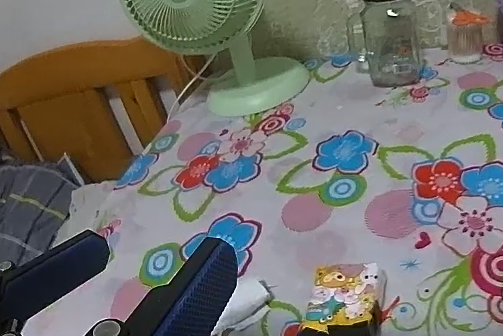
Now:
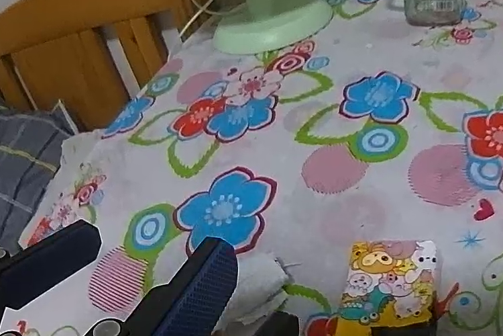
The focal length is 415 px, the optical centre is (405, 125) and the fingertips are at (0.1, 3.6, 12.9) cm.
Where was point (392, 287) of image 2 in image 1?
[344, 297]
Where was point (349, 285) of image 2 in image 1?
[312, 297]
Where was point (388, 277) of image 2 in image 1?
[341, 290]
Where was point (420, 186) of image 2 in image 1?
[373, 224]
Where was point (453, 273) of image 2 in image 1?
[395, 289]
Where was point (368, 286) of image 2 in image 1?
[326, 296]
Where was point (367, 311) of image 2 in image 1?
[325, 314]
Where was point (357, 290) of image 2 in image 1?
[318, 300]
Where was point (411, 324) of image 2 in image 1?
[356, 323]
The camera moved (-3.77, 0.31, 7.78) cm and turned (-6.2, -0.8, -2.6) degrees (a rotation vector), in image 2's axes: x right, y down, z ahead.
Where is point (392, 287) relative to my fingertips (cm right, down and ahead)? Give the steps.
Same point in image 1: (344, 297)
Lens distortion: too large to triangulate
Estimated depth ≈ 21.1 cm
Right of the camera ≈ -0.7 cm
Down from the camera ≈ 8.7 cm
Offset = (right, down, depth) − fingertips = (-0.7, 8.7, 21.1) − (0.1, 3.6, 12.9) = (-0.8, 5.1, 8.2) cm
Would the fingertips close on that exact spot? no
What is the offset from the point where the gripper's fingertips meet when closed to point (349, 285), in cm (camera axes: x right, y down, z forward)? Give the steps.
Same point in image 1: (312, 297)
Lens distortion: too large to triangulate
Estimated depth ≈ 21.3 cm
Right of the camera ≈ -3.1 cm
Down from the camera ≈ 8.7 cm
Offset = (right, down, depth) − fingertips = (-3.1, 8.7, 21.3) − (0.1, 3.6, 12.9) = (-3.2, 5.1, 8.4) cm
Would the fingertips close on that exact spot? no
